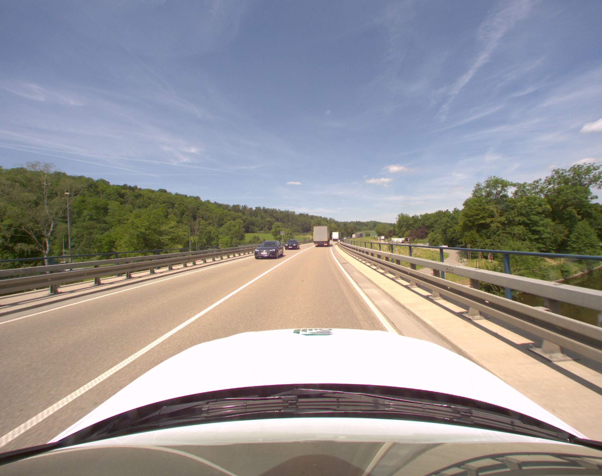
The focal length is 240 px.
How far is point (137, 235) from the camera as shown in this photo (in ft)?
113

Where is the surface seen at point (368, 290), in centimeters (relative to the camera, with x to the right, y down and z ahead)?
(202, 154, 713)

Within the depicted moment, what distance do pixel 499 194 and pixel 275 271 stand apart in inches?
2929

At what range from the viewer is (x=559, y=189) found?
59.0m

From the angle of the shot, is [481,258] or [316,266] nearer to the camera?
[316,266]

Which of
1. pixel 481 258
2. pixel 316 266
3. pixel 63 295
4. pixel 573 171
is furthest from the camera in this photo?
pixel 573 171

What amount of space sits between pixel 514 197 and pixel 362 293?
85.9 meters

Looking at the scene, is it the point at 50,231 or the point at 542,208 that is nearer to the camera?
the point at 50,231

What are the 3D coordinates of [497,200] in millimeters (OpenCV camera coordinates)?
(49051, -9164, 58134)

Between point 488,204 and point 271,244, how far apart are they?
6233 cm

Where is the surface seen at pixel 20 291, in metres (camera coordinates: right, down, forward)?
(-6.80, 1.28, 6.11)

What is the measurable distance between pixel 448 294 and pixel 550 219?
86.1m

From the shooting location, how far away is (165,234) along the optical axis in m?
40.7

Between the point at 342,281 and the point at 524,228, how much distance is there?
6758 centimetres

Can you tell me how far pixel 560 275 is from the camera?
46398 millimetres

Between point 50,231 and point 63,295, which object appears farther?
point 50,231

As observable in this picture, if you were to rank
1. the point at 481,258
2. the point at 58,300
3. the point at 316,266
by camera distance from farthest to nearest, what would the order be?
the point at 481,258 > the point at 316,266 > the point at 58,300

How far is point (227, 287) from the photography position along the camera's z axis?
26.2 feet

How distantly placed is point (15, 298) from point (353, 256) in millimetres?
16284

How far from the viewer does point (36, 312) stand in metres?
5.61

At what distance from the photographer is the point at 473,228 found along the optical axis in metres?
59.1

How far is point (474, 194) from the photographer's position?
61.1m

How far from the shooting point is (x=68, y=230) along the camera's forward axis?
40.2m
